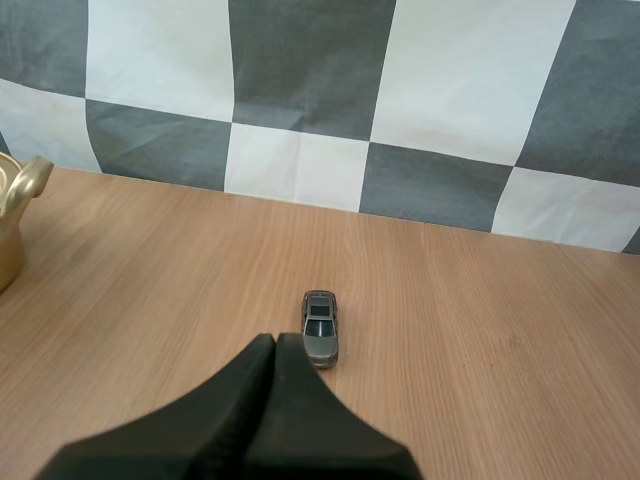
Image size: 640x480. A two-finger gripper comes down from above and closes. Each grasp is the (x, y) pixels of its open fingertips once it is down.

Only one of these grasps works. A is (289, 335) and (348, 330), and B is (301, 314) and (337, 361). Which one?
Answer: A

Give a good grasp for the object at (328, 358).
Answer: [[286, 329], [350, 335]]

